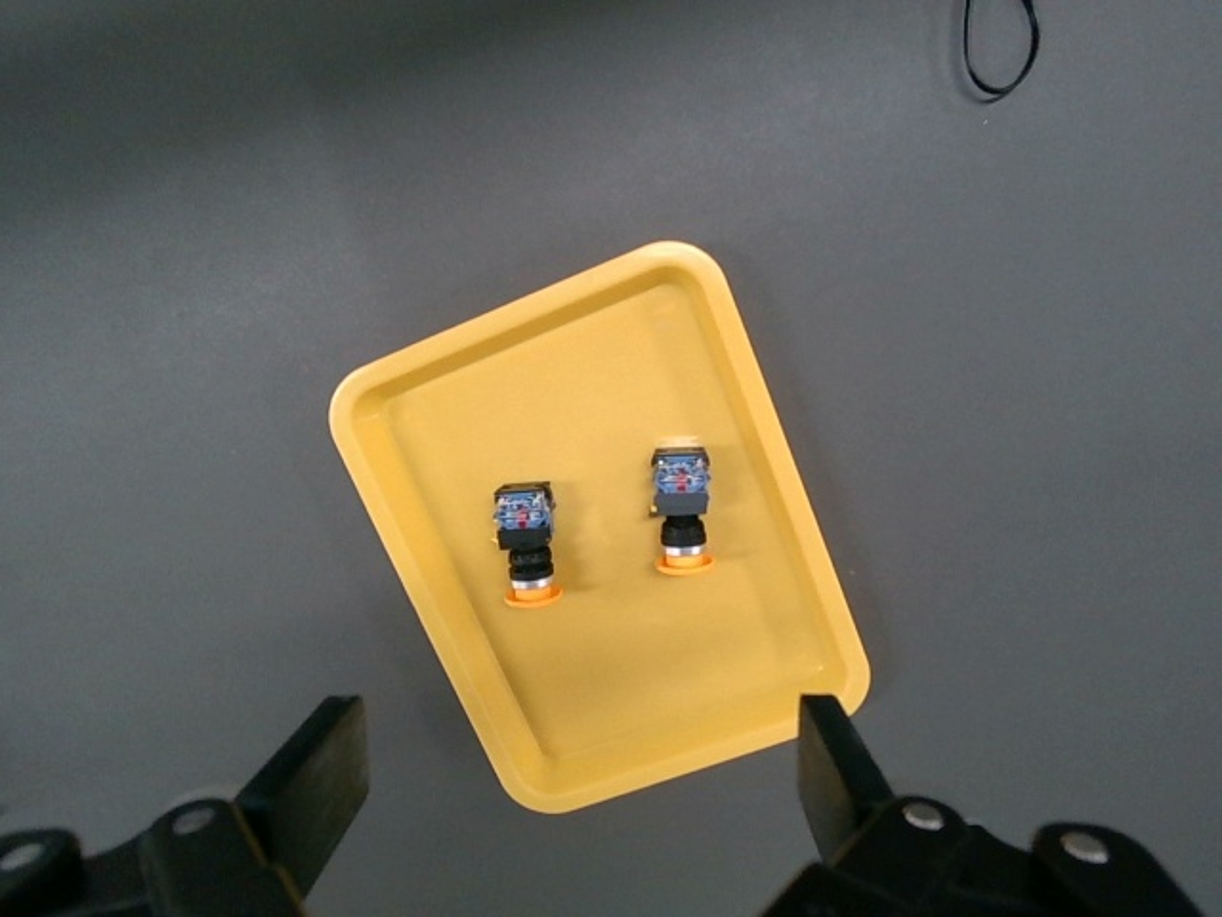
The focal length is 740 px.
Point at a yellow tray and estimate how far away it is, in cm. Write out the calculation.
Location: (646, 679)
Edge pixels: (507, 306), (703, 767)
Size in pixels = √((703 − 507)² + (767 − 306)²) = 501 px
Real size ≈ 33.2 cm
Distance = focal length × real size / size in pixels = 740 × 33.2 / 501 = 49.0 cm
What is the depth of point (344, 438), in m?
0.47
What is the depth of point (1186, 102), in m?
0.43
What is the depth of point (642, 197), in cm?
46.2
